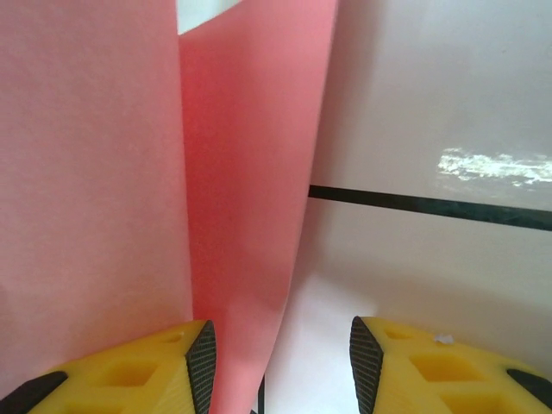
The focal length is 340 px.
Depth of the spot at <362, 275> from the viewer in inches? Number only. -> 4.0
How far does the spot at <249, 254> lie from the point of view of this shot in inches? Number only. -> 4.7
Quick one: depth of the spot at <28, 337> in inches? Number only. -> 2.7
